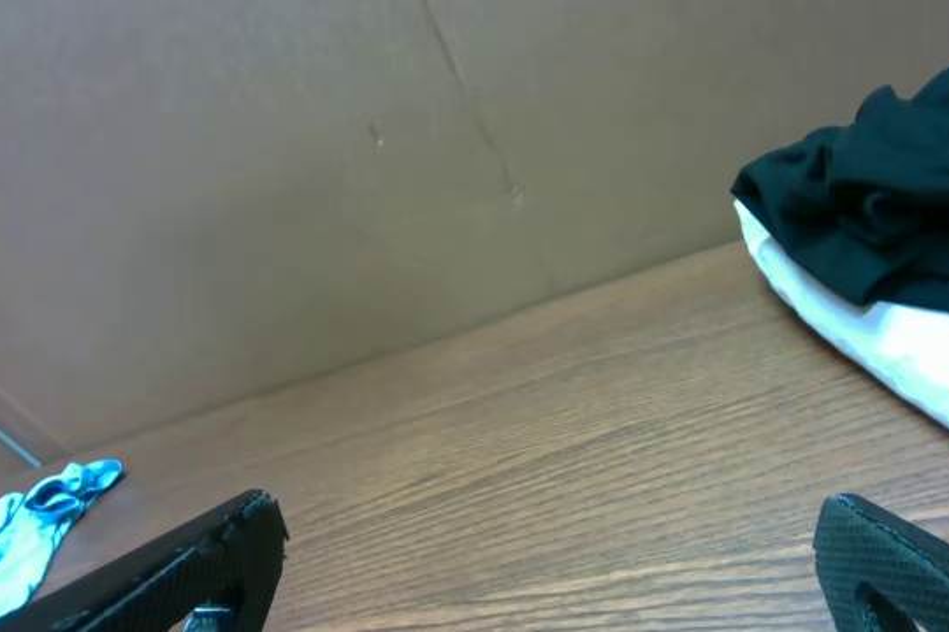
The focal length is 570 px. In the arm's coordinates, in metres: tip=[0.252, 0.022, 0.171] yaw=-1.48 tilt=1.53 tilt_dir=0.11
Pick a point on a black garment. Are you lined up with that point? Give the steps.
Black garment: pixel (937, 204)
Spot straight below the gripper: below the picture
Offset right in the picture ≈ 0.178 m
Offset up in the picture ≈ 0.211 m
Picture right, in the arm's axes = (cos(yaw), sin(yaw)) = (cos(-1.48), sin(-1.48)) = (0.091, -0.996)
Picture up, in the arm's axes = (-sin(yaw), cos(yaw)) = (0.996, 0.091)
Move = offset right × picture right + offset up × picture up = 0.178 × (0.091, -0.996) + 0.211 × (0.996, 0.091) = (0.226, -0.158) m
New position = tip + move = (0.252, 0.022) + (0.226, -0.158) = (0.478, -0.136) m
Distance to move = √(0.226² + (-0.158)²) = 0.276 m
Lined up (within 0.02 m)? 0.276 ≥ 0.02, so no
